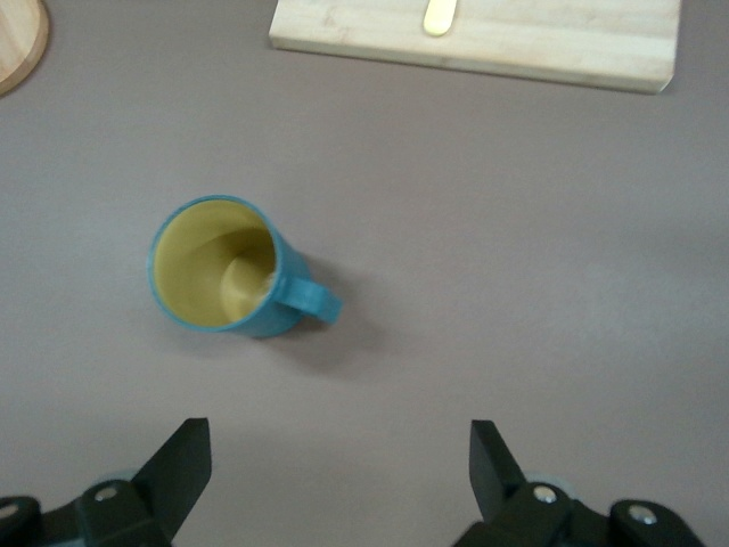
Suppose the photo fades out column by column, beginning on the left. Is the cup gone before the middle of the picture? yes
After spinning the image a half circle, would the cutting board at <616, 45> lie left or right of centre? left
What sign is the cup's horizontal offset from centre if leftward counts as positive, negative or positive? positive
